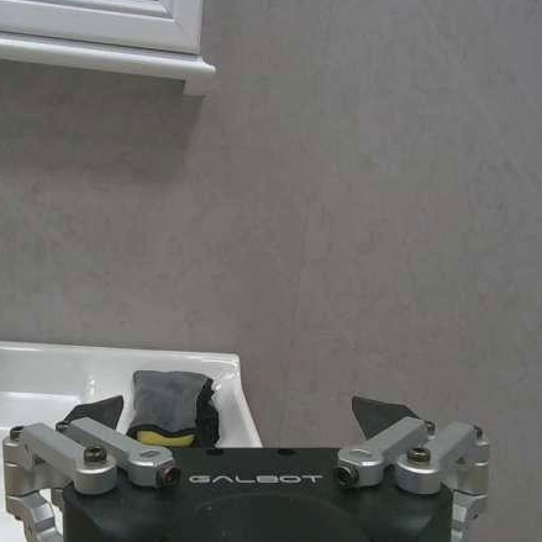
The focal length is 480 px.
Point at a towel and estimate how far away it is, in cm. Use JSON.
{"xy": [169, 395], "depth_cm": 60.1}
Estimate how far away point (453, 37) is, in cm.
66.7
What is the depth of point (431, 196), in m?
0.71
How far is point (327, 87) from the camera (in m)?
0.67
